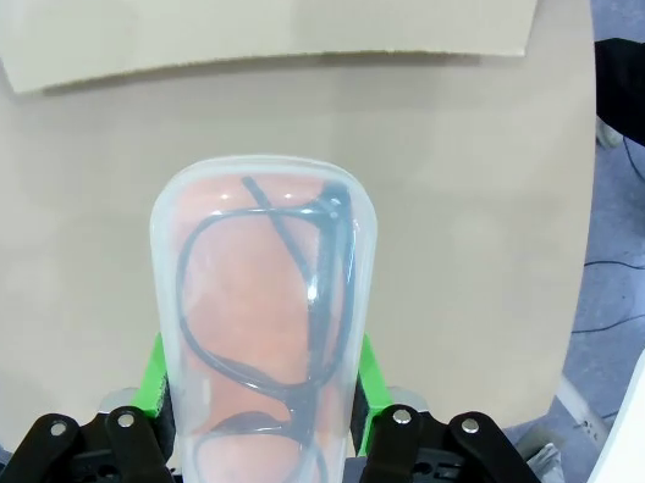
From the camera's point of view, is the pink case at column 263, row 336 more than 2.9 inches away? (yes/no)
yes
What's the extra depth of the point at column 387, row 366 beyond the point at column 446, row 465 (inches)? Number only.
10.2
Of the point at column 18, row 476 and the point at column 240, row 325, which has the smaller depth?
point at column 18, row 476
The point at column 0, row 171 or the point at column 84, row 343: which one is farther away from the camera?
point at column 84, row 343
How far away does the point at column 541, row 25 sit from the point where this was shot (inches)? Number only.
10.7
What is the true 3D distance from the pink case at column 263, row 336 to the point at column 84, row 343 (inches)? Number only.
11.1
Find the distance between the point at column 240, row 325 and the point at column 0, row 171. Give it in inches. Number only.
11.1
